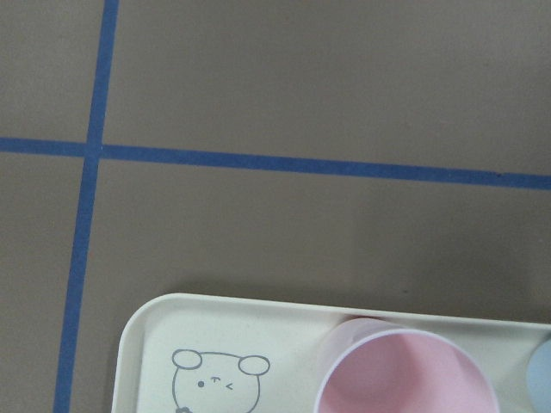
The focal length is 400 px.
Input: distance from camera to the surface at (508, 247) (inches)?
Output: 10.0 inches.
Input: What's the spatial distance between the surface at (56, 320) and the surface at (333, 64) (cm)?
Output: 24.3 centimetres.
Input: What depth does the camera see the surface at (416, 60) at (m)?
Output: 0.268 metres.
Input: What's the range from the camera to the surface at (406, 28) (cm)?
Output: 27.1 centimetres.
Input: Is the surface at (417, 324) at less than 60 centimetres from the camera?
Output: Yes.
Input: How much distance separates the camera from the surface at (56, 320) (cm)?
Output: 25.0 centimetres.
